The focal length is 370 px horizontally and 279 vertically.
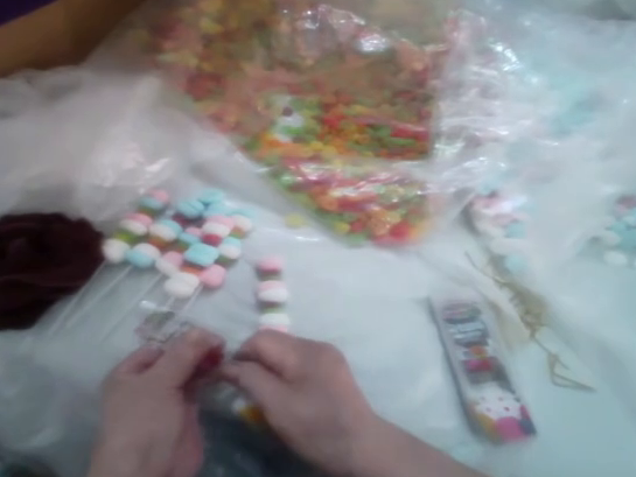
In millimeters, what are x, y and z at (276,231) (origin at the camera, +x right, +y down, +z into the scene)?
(-46, -11, 417)

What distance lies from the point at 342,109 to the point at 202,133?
201 millimetres

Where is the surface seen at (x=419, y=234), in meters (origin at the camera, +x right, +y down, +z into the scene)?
(0.112, -0.008, 0.436)

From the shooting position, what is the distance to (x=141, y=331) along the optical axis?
10.47 inches

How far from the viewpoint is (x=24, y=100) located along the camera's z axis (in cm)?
28.7

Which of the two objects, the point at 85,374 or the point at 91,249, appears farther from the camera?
the point at 91,249

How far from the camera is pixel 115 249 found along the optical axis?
1.084 ft

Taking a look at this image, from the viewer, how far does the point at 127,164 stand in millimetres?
303

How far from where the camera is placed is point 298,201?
0.409 metres

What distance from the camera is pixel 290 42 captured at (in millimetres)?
449

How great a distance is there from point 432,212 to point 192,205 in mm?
261

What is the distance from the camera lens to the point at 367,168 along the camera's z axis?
0.445 meters

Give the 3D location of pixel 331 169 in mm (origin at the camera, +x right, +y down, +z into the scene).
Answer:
(16, -104, 417)

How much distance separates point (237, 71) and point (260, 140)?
5.77 inches

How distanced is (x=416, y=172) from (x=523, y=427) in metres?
0.318

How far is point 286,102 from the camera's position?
470mm

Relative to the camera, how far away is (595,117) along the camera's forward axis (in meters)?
0.440

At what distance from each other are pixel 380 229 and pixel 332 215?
56mm

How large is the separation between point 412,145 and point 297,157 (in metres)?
0.161
